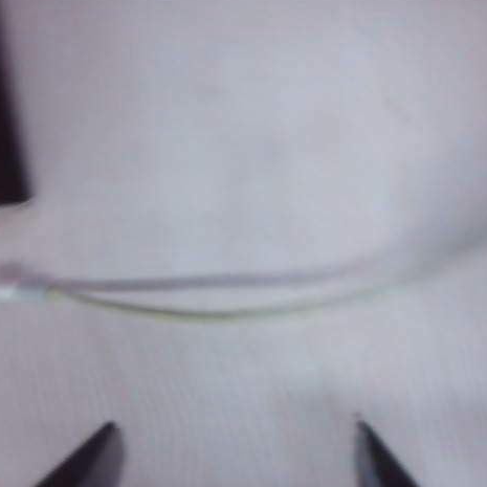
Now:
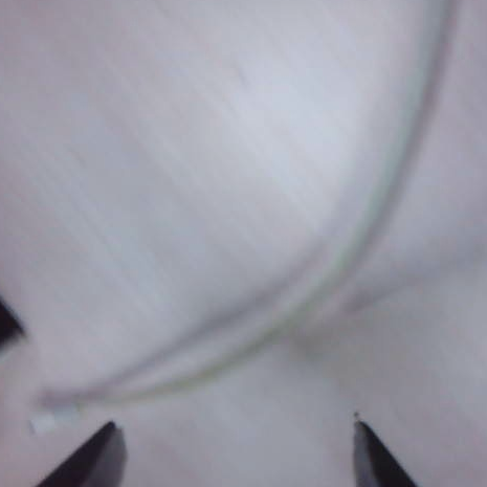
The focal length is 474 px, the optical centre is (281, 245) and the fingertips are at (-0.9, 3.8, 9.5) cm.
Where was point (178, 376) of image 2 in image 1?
[172, 307]
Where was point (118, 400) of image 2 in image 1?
[92, 302]
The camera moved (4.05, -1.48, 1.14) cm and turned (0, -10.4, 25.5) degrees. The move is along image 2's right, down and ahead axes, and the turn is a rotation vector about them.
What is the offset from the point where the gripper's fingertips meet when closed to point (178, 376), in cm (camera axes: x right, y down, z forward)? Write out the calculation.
Match in image 1: (172, 307)
Lens distortion: small
Without the rotation = (172, 307) rotated by (0, 10.4, -25.5) degrees = (293, 327)
Disparity in x = 293 − 178 = 115 px
Pixels from centre = 293 − 281 = 12 px
Depth = (focal length × move right − pixels from centre × move ahead) ÷ disparity = (474 × 4.05 − 12 × 1.14) ÷ 115 = (1919.7 − 13.68) ÷ 115 = 1906.02 ÷ 115 = 16.6 cm
Right of the camera = (x − centre x) × depth ÷ focal length = (178 − 281) × 16.6 ÷ 474 = -3.6 cm
Down from the camera = (y − centre y) × depth ÷ focal length = (376 − 245) × 16.6 ÷ 474 = 4.6 cm
From the fingertips = (right, down, depth) − fingertips = (-3.6, 4.6, 16.6) − (-0.9, 3.8, 9.5) = (-2.7, 0.8, 7.1) cm
Would closing now pinch that exact spot? no
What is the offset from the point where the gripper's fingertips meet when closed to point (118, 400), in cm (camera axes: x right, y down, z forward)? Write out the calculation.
Match in image 1: (92, 302)
Lens distortion: small
Without the rotation = (92, 302) rotated by (0, 10.4, -25.5) degrees = (223, 353)
Disparity in x = 223 − 118 = 105 px
Pixels from centre = 223 − 281 = -58 px
Depth = (focal length × move right − pixels from centre × move ahead) ÷ disparity = (474 × 4.05 − (-58) × 1.14) ÷ 105 = (1919.7 − (-66.12)) ÷ 105 = 1985.82 ÷ 105 = 18.9 cm
Right of the camera = (x − centre x) × depth ÷ focal length = (118 − 281) × 18.9 ÷ 474 = -6.5 cm
Down from the camera = (y − centre y) × depth ÷ focal length = (400 − 245) × 18.9 ÷ 474 = 6.2 cm
From the fingertips = (right, down, depth) − fingertips = (-6.5, 6.2, 18.9) − (-0.9, 3.8, 9.5) = (-5.6, 2.4, 9.4) cm
Would closing now pinch that exact spot? no
